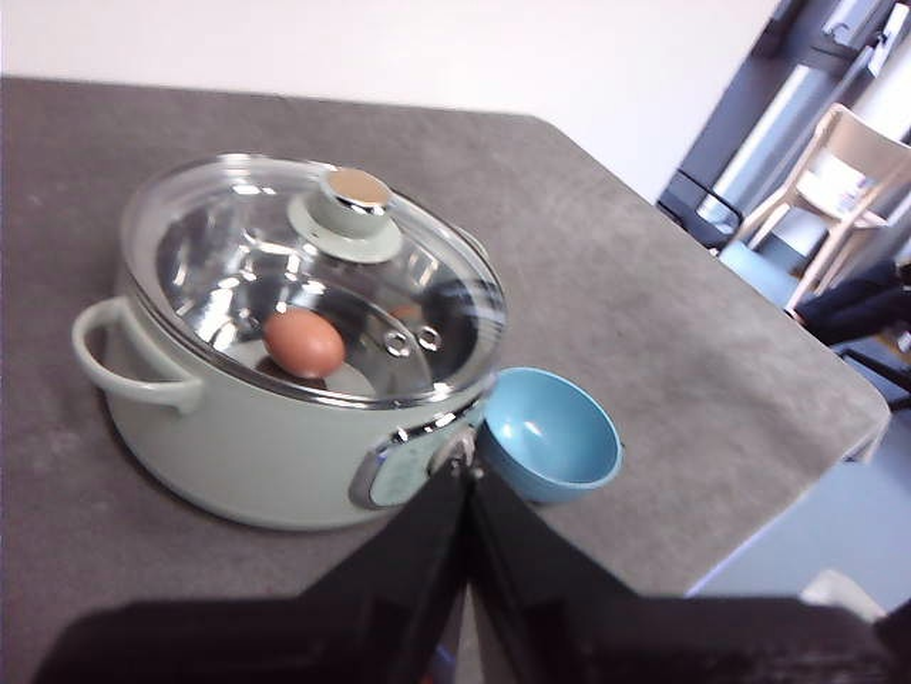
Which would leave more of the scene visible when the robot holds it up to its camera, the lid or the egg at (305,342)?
the egg

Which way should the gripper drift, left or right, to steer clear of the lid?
right

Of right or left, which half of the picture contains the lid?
left

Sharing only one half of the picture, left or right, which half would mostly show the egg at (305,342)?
left

